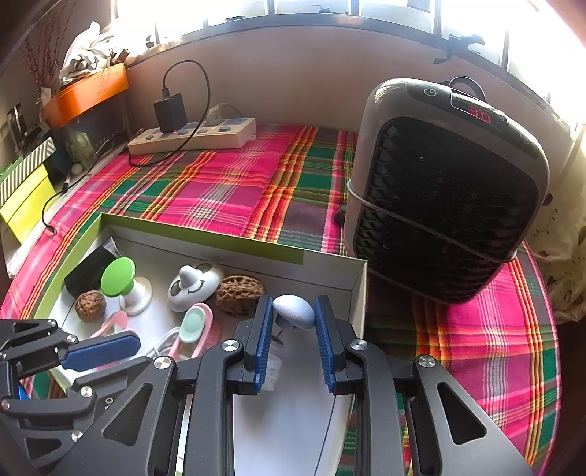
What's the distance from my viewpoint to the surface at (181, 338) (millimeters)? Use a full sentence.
The surface at (181, 338) sits 107 millimeters from the camera.
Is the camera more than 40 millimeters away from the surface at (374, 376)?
Yes.
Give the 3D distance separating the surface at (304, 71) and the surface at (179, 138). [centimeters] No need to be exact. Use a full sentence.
Measured in 3D, the distance from the surface at (304, 71) to the surface at (179, 138) is 23 centimeters.
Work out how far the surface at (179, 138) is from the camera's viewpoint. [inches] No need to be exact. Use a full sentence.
Looking through the camera, the surface at (179, 138) is about 12 inches away.
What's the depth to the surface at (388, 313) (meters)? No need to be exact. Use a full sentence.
From where the picture was taken, the surface at (388, 313) is about 0.14 meters away.
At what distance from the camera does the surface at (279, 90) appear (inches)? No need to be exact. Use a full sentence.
From the lens, the surface at (279, 90) is about 13 inches away.
